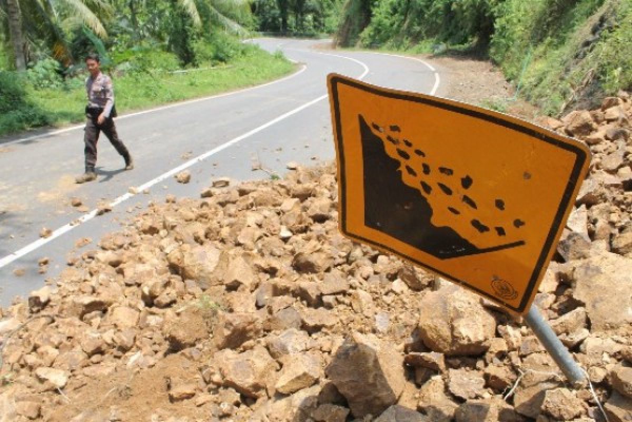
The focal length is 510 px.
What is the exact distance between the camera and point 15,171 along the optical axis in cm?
750

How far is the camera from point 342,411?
2.46 m

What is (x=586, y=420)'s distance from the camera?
2047 millimetres

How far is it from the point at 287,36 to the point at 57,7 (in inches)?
1547

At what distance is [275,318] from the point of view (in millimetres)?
3340

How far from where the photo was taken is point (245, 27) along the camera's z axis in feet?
103

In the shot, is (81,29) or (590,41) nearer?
(590,41)

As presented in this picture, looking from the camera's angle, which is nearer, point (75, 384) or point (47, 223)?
point (75, 384)

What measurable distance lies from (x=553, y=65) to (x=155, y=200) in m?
9.24

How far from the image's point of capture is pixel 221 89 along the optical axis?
16562 millimetres

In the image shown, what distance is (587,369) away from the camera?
2.33 meters

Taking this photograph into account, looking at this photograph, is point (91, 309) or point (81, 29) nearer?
point (91, 309)

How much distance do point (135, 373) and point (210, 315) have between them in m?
0.58

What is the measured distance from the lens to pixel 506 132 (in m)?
1.41

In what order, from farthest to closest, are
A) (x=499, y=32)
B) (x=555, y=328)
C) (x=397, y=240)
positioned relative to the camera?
(x=499, y=32) > (x=555, y=328) > (x=397, y=240)

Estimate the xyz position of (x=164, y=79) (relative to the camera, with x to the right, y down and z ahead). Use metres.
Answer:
(-5.35, -4.63, 18.02)

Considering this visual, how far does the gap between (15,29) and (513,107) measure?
13411 millimetres

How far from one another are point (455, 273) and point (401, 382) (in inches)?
41.3

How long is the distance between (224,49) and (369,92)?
2521 centimetres

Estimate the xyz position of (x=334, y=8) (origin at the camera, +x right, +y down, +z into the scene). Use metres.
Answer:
(2.22, -24.01, 60.62)

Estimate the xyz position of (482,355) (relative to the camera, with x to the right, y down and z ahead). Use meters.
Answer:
(0.87, 0.76, 2.67)

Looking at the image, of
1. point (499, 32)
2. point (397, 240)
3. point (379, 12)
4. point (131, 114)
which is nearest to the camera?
point (397, 240)

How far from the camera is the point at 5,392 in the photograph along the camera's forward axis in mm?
3109
